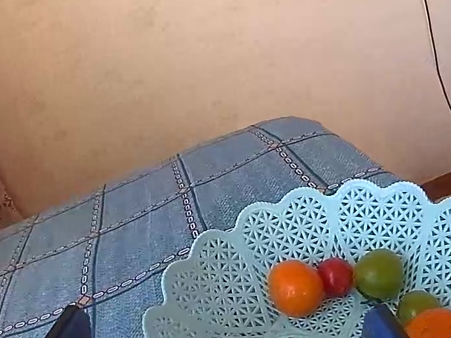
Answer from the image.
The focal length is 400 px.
1. For a narrow frame that holds only half the photo, left or right, which half should go in so the round orange fruit near (294, 285) is included?
Right.
2. Were the green fruit near (378, 273) and the round orange fruit near (294, 285) swapped, would the camera then see the green fruit near (378, 273) to the right or left of the round orange fruit near (294, 285)?
Left.
